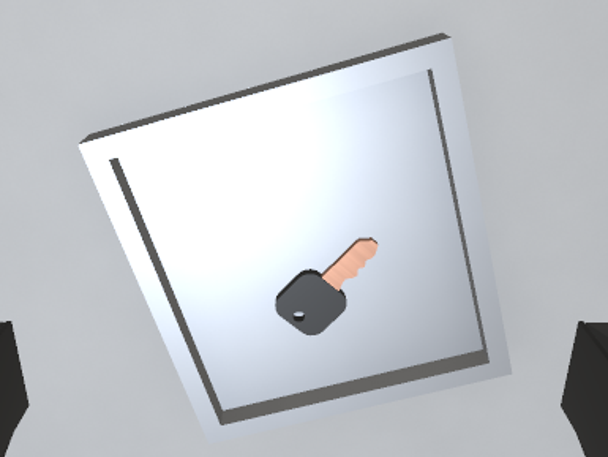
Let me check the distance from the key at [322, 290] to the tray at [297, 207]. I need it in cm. About 3.0 centimetres.
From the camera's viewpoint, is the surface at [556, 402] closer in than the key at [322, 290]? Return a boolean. False
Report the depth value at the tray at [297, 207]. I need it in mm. About 194 millimetres.
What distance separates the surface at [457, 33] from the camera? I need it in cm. About 17.5 centimetres.
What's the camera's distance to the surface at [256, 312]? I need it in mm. About 210 millimetres.
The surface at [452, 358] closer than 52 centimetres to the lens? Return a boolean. True
